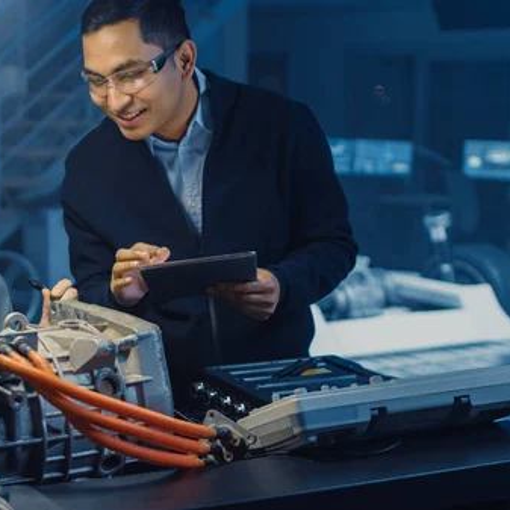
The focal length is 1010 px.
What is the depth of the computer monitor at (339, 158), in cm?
647.3
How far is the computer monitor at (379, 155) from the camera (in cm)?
658.2
